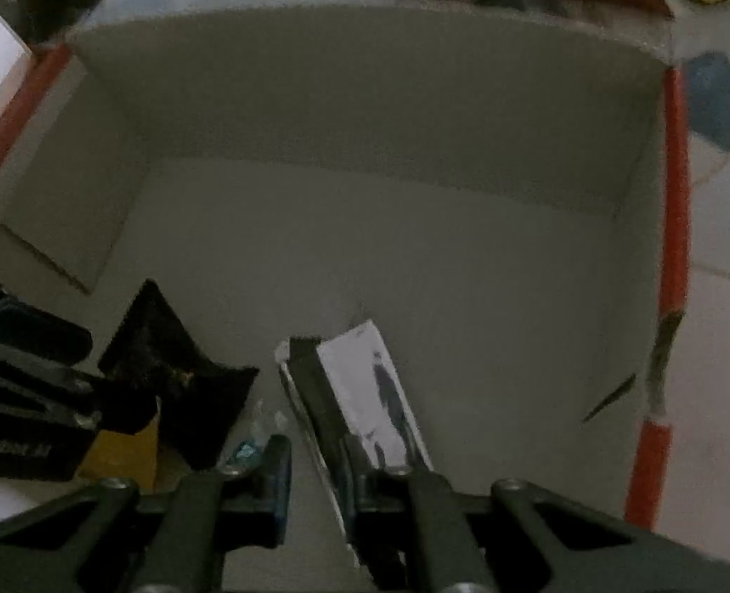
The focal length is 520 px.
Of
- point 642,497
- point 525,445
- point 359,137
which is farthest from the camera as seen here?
point 359,137

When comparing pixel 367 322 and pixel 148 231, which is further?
pixel 148 231

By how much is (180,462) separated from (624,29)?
1.211 ft

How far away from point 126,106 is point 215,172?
66 millimetres

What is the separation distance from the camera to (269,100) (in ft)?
0.769

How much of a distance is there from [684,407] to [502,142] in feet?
0.464

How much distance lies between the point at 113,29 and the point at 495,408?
24.6cm

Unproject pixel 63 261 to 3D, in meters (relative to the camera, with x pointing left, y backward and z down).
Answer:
(0.160, -0.248, -0.021)

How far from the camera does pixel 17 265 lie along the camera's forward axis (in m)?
0.217

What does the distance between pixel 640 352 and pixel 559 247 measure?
0.107 m

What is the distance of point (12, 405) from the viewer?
106 millimetres

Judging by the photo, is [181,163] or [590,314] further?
[181,163]

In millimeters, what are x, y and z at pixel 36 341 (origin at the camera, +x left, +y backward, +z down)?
(128, -177, 17)

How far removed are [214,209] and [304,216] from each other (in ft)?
0.174

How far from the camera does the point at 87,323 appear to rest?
267 millimetres

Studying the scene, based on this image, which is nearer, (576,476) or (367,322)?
(576,476)

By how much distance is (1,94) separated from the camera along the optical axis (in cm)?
157.1

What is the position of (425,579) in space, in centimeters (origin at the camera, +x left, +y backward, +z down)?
(-0.8, -5.9, 3.6)

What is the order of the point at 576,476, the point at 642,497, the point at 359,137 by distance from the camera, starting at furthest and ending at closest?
the point at 359,137 → the point at 576,476 → the point at 642,497

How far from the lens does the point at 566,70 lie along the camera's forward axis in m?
0.166

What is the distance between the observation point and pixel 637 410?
121 millimetres

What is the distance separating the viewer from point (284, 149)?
0.267 m

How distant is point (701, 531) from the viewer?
0.578ft
